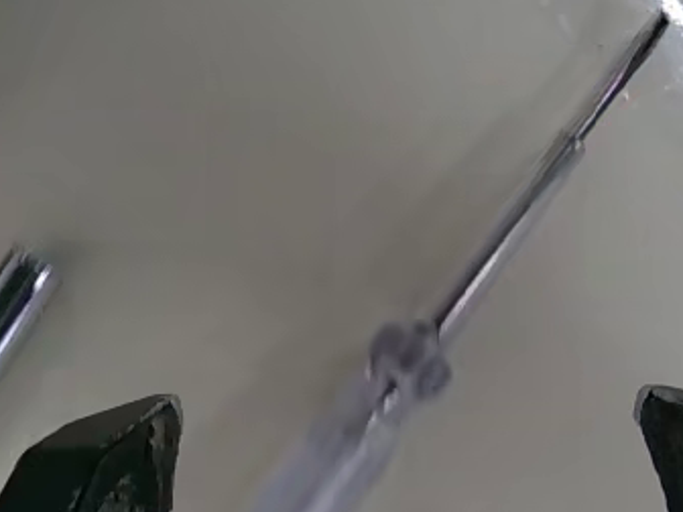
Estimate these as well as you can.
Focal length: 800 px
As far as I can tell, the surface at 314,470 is 11.2 cm from the camera.
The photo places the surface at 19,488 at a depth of 6.8 cm.
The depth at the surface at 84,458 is 7.2 cm.
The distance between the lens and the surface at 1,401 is 11.3 cm.
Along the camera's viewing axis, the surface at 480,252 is 12.0 cm out.
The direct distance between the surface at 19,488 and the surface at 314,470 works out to 5.1 cm.
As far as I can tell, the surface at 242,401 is 11.4 cm from the camera.
